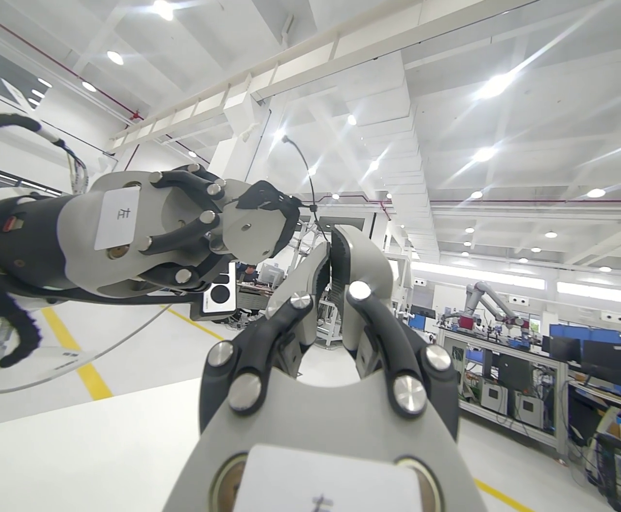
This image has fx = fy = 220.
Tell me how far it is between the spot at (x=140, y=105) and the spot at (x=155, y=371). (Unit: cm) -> The distance is about 744.1 cm.
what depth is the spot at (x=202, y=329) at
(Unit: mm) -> Approximately 3004 mm.
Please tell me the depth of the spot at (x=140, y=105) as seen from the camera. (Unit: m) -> 6.034 m.
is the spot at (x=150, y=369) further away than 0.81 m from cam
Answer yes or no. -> yes
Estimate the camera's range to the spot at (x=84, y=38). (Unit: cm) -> The camera is 433.0 cm from the spot at (x=84, y=38).
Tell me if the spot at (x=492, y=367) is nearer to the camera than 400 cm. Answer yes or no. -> yes
